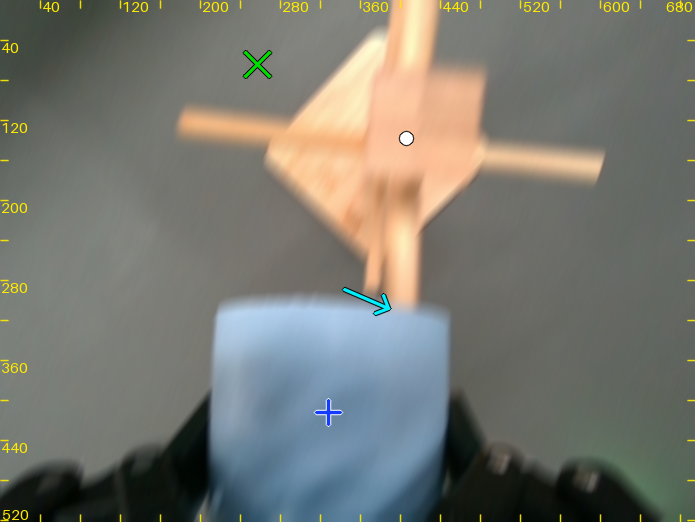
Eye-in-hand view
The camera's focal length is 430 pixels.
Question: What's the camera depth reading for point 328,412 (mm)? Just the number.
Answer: 110

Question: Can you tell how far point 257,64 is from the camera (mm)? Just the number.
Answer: 416

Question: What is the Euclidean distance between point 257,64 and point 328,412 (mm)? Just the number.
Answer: 390

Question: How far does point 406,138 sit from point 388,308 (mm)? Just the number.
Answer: 44

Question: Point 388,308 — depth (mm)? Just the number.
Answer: 116

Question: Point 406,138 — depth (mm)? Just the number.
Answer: 96

